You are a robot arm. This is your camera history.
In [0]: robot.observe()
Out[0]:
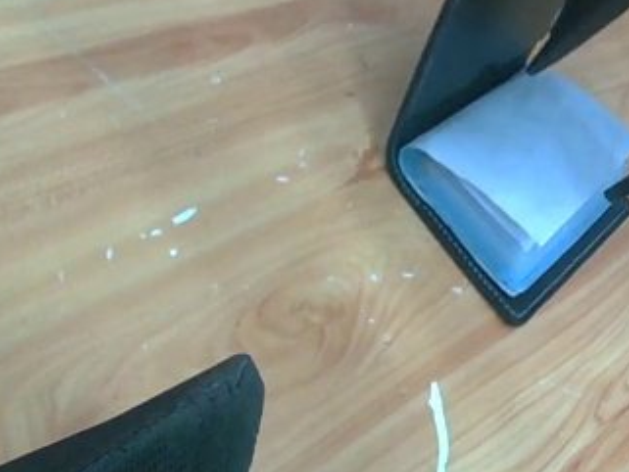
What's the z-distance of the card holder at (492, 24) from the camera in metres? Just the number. 0.290
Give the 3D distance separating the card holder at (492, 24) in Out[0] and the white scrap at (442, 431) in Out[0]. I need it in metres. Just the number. 0.141
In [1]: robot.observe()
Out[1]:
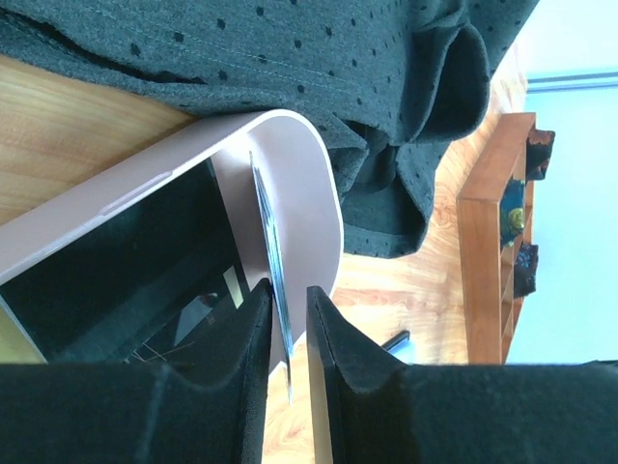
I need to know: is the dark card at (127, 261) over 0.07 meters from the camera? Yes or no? Yes
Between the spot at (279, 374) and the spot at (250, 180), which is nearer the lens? spot at (250, 180)
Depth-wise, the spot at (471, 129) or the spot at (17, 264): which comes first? spot at (17, 264)
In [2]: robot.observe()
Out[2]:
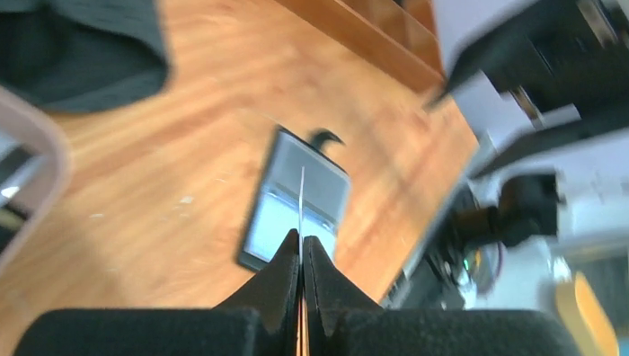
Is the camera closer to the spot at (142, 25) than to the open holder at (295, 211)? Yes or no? Yes
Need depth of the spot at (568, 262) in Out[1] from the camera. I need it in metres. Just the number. 0.816
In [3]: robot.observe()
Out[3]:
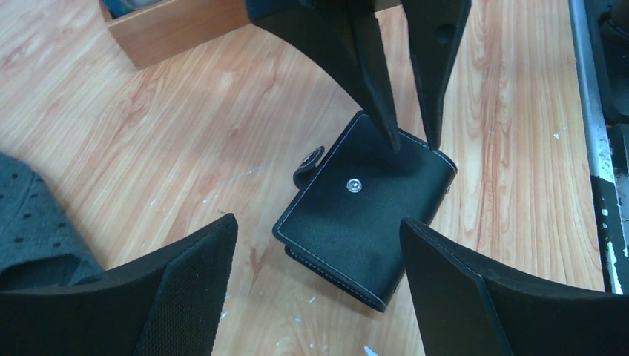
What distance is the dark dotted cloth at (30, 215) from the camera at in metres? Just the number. 0.214
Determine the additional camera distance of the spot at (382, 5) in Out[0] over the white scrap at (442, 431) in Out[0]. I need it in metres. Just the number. 0.077
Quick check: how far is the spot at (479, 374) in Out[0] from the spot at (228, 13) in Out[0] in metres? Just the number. 0.157
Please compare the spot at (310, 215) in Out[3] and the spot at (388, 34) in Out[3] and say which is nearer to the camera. spot at (310, 215) in Out[3]
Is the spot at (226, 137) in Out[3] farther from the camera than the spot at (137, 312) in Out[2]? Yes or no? Yes
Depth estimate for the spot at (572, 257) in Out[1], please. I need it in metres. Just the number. 0.813
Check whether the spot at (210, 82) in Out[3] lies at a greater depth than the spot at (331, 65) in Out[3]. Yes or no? Yes
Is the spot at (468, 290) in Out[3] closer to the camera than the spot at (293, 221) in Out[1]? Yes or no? Yes
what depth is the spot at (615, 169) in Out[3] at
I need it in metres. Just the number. 0.215
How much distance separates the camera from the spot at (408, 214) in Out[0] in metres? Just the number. 0.316
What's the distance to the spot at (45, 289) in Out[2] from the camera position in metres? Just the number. 0.235
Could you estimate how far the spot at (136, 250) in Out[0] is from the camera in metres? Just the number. 0.264
